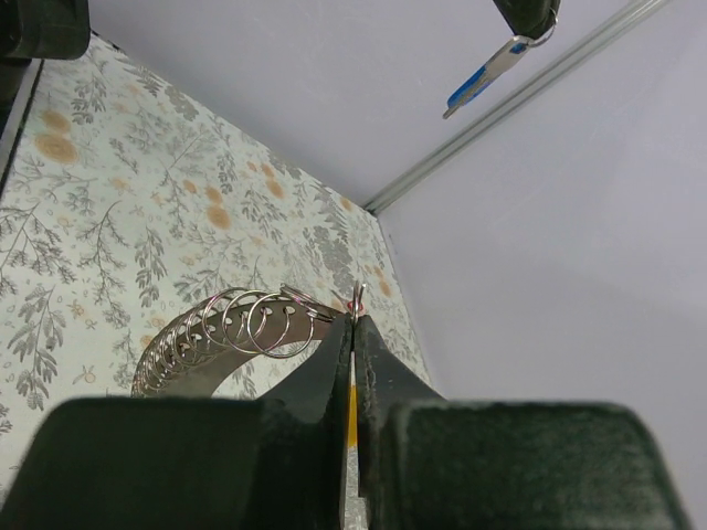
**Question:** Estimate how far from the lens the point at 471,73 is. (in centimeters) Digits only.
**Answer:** 86.8

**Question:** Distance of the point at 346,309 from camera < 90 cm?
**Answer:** yes

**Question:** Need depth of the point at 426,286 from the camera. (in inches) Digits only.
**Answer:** 37.6

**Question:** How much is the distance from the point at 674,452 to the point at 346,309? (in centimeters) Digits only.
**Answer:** 51.4

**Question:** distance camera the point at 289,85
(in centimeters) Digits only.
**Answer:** 80.5

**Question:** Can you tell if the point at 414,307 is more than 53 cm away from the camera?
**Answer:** yes

